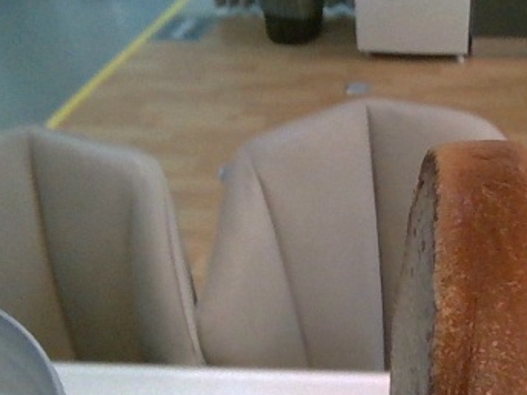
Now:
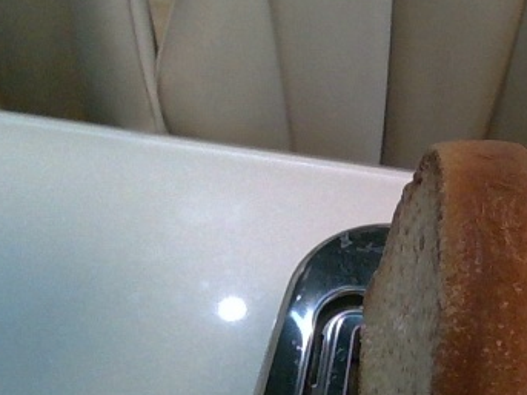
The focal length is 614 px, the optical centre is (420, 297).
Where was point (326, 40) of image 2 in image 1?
[327, 273]
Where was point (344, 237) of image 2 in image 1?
out of view
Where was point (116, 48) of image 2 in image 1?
[165, 306]
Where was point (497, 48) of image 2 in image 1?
hidden
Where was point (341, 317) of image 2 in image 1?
out of view
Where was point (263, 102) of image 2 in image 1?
[281, 327]
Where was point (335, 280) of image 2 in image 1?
out of view
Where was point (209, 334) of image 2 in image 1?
out of view
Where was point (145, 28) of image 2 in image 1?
[187, 287]
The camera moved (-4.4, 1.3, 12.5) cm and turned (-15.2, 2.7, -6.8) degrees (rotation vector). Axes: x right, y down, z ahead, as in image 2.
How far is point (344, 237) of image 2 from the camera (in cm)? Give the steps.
Match in image 1: out of view, so can't triangulate
Depth ≈ 26.5 cm
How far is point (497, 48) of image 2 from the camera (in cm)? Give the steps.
Match in image 1: hidden, so can't triangulate
Depth ≈ 69.4 cm
